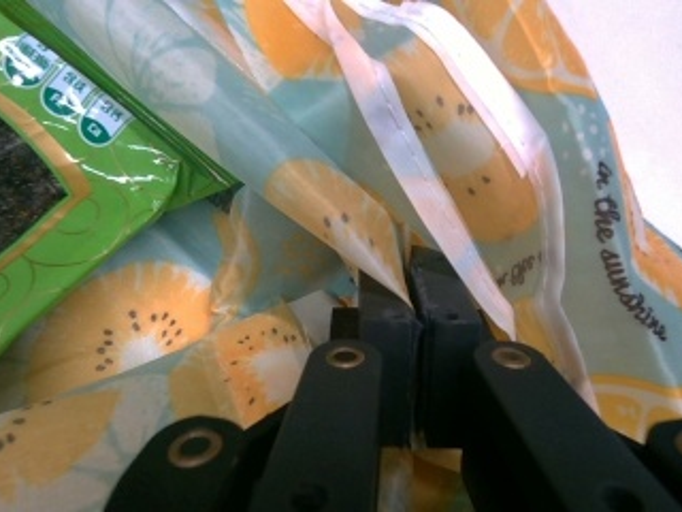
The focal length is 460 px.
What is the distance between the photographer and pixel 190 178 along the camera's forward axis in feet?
0.315

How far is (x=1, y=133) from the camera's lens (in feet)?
0.306

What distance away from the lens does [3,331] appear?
83 mm

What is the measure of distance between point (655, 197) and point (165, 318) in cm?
14.1

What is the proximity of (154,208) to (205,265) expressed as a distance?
1.5 cm

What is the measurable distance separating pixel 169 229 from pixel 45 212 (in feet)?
0.083

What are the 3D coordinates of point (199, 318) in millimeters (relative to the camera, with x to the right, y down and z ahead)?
(-28, 12, 92)

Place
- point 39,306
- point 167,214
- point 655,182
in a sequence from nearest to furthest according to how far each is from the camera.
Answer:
point 39,306 < point 167,214 < point 655,182

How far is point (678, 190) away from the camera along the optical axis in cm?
13.8

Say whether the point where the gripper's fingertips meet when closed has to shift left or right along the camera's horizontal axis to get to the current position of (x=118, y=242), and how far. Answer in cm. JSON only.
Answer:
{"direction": "left", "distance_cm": 5.6}

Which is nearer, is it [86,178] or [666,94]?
[86,178]

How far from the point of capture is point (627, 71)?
146 mm

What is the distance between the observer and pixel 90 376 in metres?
0.101

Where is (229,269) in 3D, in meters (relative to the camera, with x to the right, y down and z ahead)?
(-0.022, 0.003, 0.094)

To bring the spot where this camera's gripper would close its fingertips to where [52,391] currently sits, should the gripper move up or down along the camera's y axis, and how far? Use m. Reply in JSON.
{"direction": "down", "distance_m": 0.022}

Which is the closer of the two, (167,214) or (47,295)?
(47,295)

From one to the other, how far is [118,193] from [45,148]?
0.017 m

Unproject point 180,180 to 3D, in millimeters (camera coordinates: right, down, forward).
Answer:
(-32, -15, 95)

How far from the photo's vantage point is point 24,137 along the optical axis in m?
0.093

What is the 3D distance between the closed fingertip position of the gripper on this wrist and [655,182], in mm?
91

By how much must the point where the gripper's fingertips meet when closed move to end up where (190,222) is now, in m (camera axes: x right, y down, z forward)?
(-0.046, -0.013, -0.012)

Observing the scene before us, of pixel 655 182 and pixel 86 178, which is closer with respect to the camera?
pixel 86 178

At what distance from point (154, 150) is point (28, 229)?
2.7 cm

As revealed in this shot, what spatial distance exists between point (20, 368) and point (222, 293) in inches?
1.81

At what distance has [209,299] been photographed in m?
0.093

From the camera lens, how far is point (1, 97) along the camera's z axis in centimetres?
9.4

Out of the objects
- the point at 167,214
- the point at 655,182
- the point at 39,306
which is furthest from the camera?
the point at 655,182
